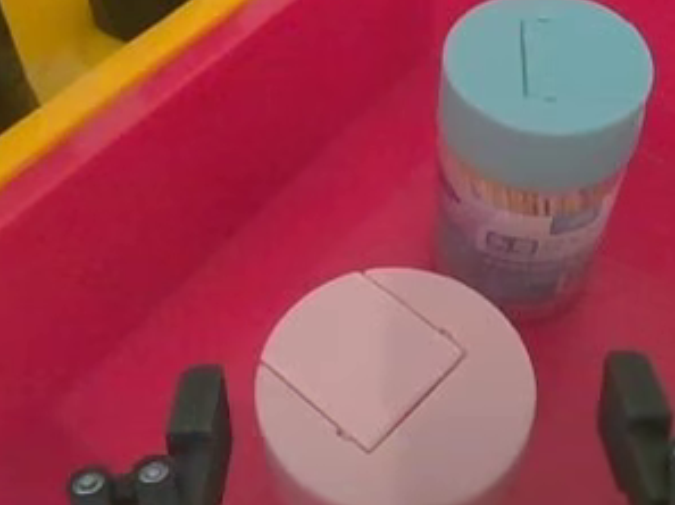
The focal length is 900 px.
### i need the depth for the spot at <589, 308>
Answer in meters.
0.259 meters

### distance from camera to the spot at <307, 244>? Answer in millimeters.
279 millimeters

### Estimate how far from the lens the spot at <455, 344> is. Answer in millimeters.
159 millimeters

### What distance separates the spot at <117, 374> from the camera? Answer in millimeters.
255 millimeters

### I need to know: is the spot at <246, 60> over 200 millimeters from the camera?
yes

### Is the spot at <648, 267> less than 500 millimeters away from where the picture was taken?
yes

